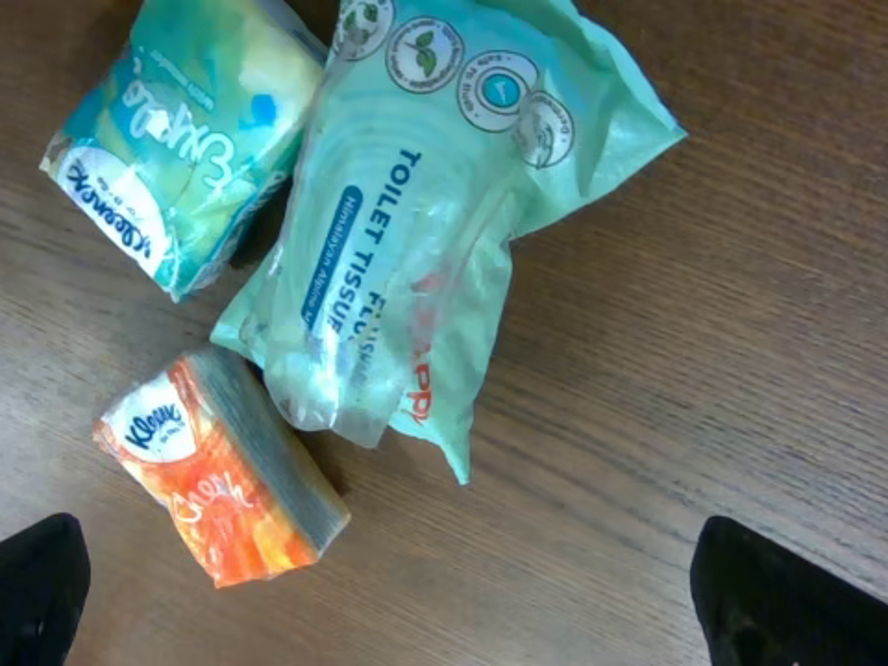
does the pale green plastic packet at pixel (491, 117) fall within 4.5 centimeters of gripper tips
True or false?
False
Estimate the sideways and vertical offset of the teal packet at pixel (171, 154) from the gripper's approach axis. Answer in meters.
It's 0.050 meters left and 0.050 meters up.
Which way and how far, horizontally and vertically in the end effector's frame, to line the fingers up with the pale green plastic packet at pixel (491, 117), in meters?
Shift 0.020 meters right and 0.061 meters up.
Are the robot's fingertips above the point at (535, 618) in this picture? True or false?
True.
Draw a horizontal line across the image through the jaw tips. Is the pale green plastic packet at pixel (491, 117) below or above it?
In the image, the pale green plastic packet at pixel (491, 117) is above the jaw tips.
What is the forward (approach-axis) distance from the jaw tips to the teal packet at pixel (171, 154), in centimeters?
7.4 centimeters.
